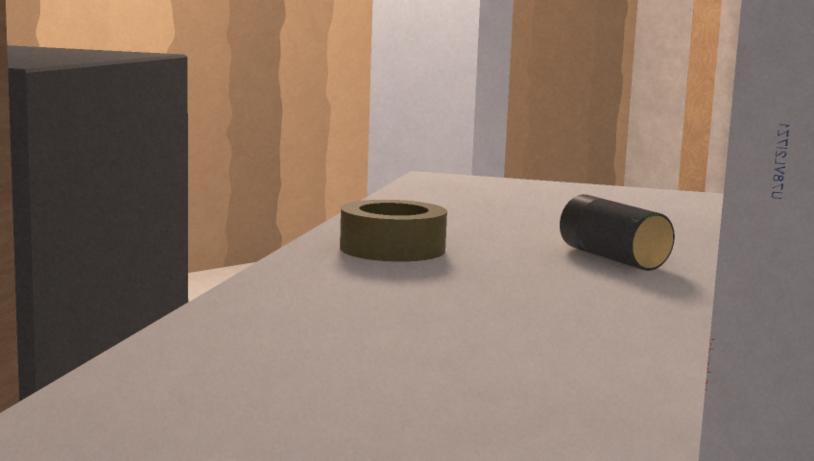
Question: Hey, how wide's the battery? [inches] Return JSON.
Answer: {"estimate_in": 1.0}

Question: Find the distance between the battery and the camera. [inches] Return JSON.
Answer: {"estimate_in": 19.6}

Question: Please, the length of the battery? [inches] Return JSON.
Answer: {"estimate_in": 2.1}

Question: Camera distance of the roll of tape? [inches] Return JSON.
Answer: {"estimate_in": 19.6}

